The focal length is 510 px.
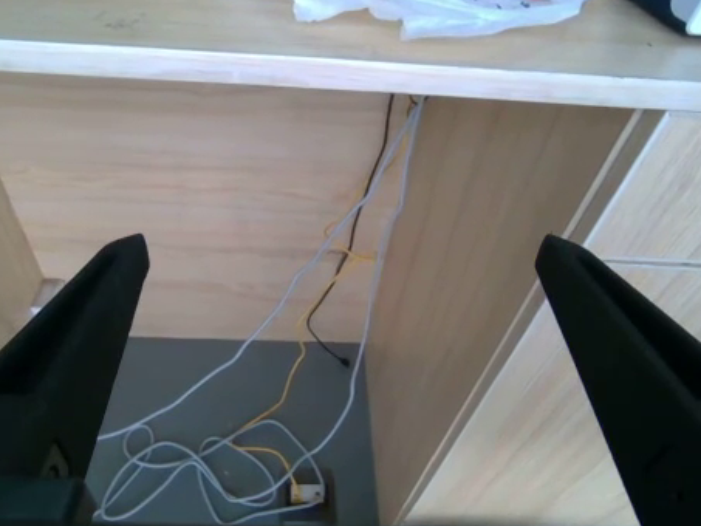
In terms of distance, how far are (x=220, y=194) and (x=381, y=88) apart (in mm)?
709

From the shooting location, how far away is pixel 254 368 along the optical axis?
1.219 metres

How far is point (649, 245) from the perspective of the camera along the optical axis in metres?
0.411

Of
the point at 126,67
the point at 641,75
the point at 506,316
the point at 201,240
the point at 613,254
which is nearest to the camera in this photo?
the point at 126,67

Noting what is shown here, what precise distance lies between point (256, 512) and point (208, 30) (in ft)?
3.174

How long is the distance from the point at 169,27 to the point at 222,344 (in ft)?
3.388

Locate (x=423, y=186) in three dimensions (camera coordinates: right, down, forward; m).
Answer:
(0.110, -0.117, 0.822)

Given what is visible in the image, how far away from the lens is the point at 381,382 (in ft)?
3.519

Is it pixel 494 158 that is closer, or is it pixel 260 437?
pixel 494 158

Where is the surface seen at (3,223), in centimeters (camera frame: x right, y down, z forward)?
(-64.4, -7.3, 92.1)

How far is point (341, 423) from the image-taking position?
1155 millimetres

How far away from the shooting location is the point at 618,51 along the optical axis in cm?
33.8

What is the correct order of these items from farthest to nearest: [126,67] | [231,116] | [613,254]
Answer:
[231,116] > [613,254] > [126,67]

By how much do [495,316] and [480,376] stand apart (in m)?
0.075

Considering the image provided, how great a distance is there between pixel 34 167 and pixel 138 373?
519 millimetres

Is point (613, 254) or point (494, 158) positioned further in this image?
point (494, 158)

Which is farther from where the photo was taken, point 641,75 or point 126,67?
point 641,75

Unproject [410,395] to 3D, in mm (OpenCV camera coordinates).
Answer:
(95, 215, 852)

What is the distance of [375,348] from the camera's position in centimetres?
113.8

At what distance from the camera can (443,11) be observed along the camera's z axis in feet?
0.979

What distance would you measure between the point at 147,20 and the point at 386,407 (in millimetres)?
850

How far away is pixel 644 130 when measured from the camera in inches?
13.57

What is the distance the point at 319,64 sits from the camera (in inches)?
11.18
